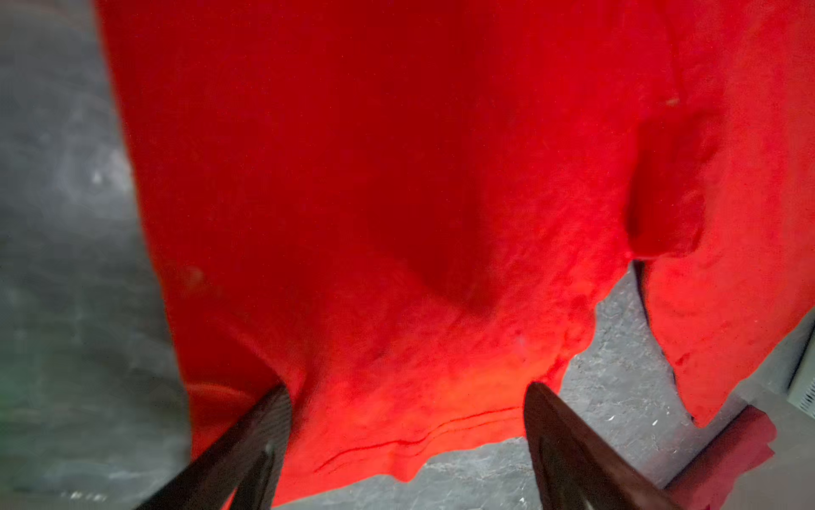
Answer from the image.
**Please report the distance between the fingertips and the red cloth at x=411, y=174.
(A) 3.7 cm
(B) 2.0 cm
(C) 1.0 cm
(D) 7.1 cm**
(D)

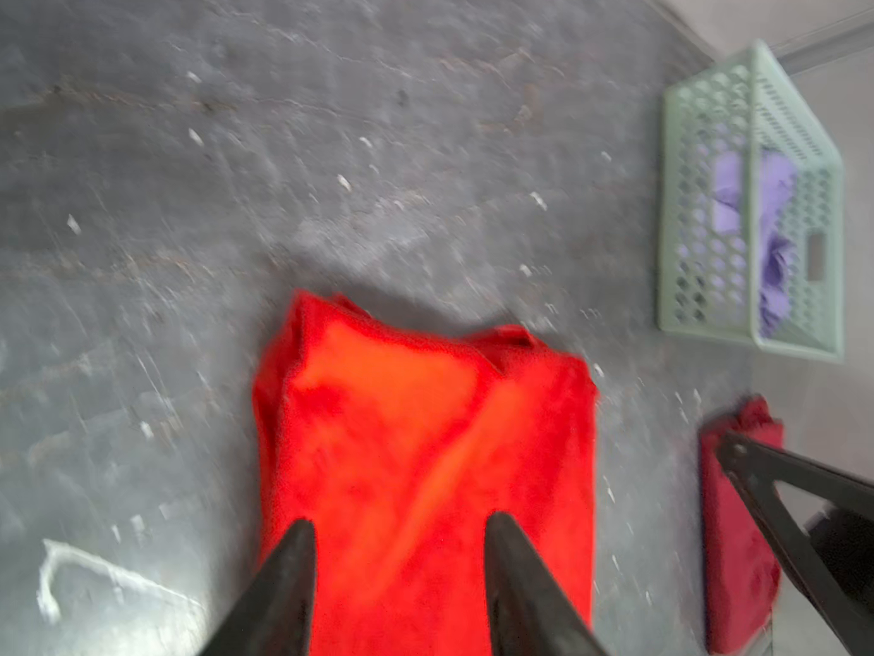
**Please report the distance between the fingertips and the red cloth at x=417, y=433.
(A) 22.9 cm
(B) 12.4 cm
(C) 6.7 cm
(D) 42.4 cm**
(B)

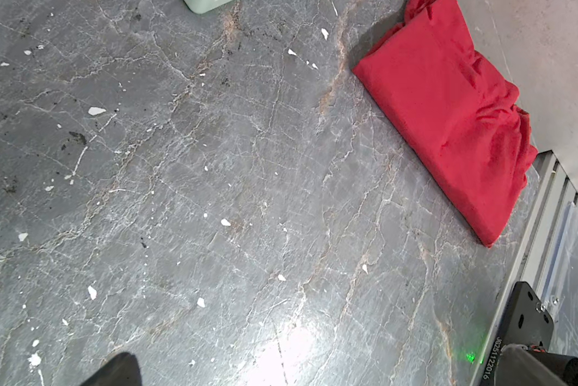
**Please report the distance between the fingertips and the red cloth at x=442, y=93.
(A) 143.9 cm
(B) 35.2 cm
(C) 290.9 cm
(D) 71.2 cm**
(B)

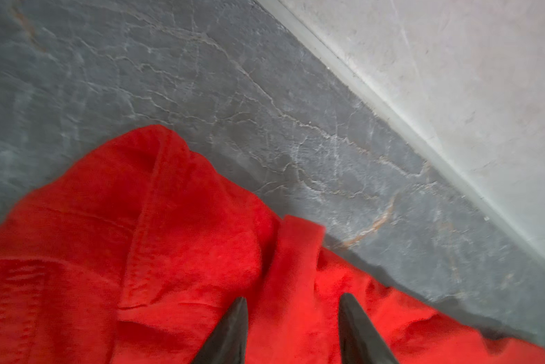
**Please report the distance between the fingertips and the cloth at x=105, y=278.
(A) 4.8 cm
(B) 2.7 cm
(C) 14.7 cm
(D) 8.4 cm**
(D)

